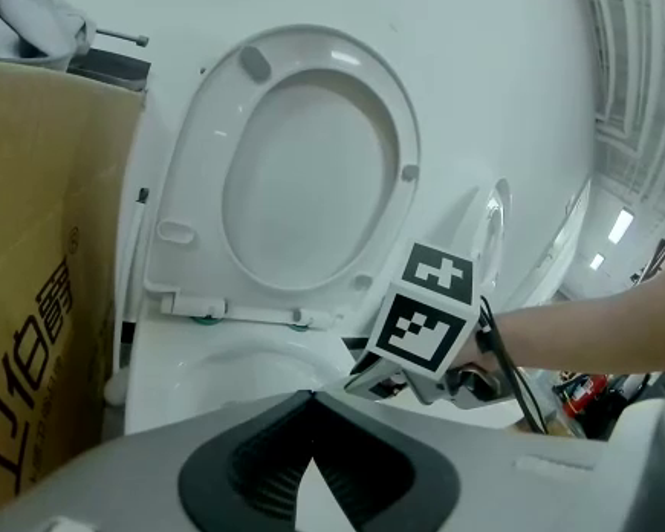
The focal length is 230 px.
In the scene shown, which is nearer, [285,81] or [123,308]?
[285,81]

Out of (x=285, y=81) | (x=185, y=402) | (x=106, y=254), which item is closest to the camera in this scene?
(x=285, y=81)

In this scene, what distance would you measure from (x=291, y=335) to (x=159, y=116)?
0.464m

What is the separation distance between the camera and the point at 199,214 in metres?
0.223

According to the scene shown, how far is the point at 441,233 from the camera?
34.07 inches

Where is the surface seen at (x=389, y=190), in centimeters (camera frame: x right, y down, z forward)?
(8.8, -11.8, 35.1)

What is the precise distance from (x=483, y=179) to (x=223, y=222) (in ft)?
3.219

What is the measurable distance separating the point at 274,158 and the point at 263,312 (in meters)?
0.226

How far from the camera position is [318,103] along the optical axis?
250 mm

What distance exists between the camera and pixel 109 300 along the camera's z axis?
0.378 meters

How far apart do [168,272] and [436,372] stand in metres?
0.290

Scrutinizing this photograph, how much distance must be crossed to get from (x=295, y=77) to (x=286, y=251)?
21.5 cm

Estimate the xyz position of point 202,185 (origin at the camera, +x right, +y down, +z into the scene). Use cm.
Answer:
(-13.3, -8.6, 21.3)

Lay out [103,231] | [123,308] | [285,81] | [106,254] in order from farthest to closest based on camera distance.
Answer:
[123,308] → [106,254] → [103,231] → [285,81]

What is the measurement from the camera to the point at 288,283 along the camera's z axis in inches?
13.33

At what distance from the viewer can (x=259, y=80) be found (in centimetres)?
19.5

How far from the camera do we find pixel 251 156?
9.44 inches

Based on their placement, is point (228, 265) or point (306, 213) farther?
point (306, 213)

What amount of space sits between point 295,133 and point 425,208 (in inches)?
24.48

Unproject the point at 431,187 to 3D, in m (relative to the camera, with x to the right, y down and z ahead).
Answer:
(0.326, -0.260, 0.723)

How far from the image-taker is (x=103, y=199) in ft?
0.842

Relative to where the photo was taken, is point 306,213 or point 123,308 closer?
point 306,213

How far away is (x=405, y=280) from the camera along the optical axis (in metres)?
0.158
